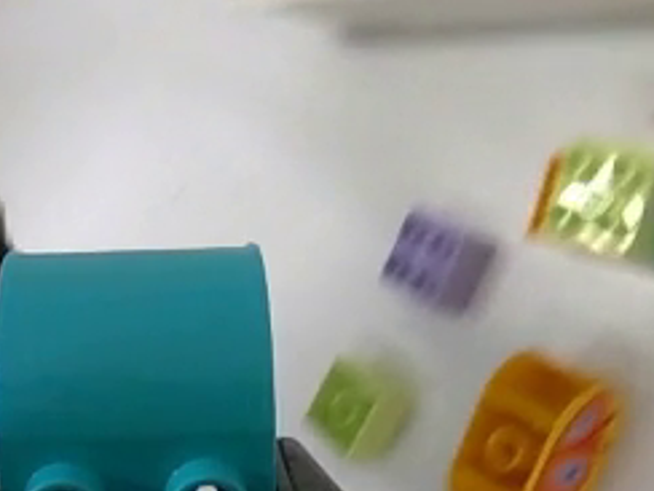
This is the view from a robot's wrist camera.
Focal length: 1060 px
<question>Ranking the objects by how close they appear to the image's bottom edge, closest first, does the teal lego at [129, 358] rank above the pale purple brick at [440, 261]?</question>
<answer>yes</answer>
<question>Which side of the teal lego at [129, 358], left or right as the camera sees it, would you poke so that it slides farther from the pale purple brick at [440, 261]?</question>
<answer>right</answer>
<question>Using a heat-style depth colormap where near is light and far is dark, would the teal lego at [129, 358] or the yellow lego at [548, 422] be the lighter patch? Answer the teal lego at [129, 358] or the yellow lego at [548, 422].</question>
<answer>the teal lego</answer>
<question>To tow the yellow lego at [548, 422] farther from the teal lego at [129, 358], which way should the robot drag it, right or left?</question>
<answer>right</answer>
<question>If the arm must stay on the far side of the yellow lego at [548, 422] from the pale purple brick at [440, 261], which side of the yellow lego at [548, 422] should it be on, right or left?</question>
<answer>right</answer>
